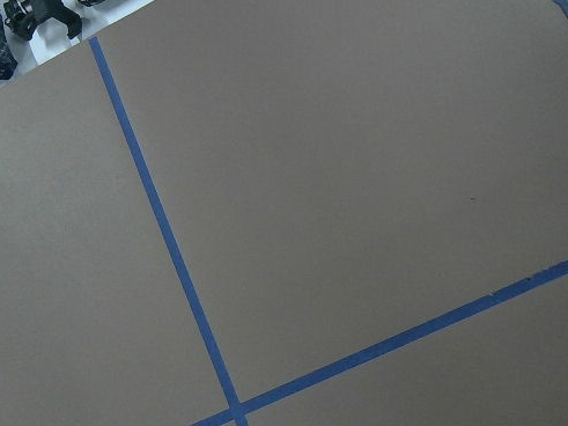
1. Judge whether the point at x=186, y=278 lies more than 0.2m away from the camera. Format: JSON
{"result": true}
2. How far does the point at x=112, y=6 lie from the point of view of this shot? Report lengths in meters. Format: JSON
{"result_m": 0.657}
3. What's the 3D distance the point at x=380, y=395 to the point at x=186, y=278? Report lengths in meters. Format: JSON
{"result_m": 0.196}
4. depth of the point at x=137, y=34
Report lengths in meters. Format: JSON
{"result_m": 0.541}
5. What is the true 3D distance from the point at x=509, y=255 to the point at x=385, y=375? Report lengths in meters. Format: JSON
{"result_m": 0.141}
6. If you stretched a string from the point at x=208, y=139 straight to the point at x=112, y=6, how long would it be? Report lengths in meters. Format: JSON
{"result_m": 0.277}
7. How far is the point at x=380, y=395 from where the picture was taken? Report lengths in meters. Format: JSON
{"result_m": 0.449}
